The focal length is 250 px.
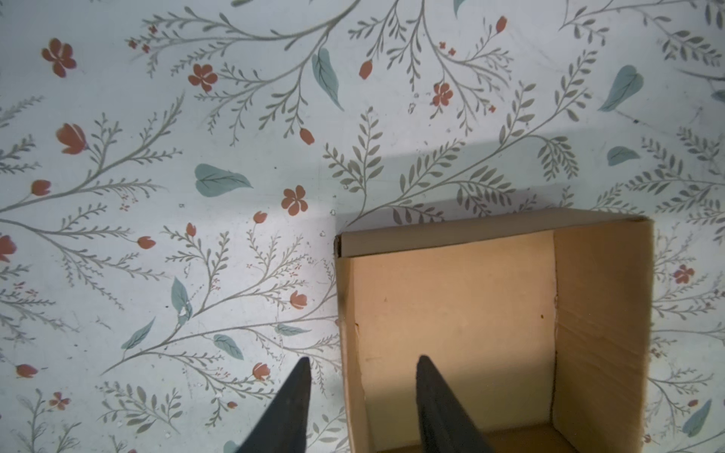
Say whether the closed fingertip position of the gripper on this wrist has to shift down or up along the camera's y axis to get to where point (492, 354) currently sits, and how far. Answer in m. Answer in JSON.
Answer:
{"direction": "down", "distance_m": 0.034}

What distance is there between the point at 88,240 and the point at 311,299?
137 mm

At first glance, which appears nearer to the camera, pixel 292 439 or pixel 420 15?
pixel 292 439

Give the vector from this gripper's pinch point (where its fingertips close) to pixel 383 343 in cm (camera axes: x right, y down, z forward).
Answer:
(1.4, 2.3, 7.6)

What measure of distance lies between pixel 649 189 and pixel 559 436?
170 mm

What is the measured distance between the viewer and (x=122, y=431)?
0.557 ft

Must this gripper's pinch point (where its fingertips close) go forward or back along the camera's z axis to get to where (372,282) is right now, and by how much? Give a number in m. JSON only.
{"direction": "forward", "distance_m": 0.069}

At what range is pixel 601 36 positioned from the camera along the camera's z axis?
155mm

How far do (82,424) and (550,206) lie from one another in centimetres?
33.7

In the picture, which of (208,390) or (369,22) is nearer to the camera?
(369,22)

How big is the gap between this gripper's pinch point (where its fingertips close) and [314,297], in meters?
0.077

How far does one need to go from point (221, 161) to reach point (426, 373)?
148mm

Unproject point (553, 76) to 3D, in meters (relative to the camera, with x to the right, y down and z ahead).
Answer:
(0.118, -0.087, 0.156)

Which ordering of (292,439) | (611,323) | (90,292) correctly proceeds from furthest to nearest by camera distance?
1. (90,292)
2. (611,323)
3. (292,439)

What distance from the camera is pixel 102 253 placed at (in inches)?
6.01

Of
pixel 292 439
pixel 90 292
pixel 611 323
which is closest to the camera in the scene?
pixel 292 439

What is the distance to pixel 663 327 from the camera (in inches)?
7.36

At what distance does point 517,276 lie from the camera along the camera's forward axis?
0.172 m

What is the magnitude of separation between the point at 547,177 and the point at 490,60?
0.257ft

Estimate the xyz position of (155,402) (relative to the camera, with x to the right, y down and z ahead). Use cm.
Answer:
(-13.7, 11.0, 16.8)

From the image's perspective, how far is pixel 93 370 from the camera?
162mm

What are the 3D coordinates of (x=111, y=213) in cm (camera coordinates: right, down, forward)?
(-14.8, -0.7, 15.0)

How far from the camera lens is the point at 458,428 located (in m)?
0.064

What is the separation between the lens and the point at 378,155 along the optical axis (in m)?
0.156

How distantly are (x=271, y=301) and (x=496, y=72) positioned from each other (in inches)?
7.62

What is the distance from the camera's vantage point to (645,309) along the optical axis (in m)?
0.117
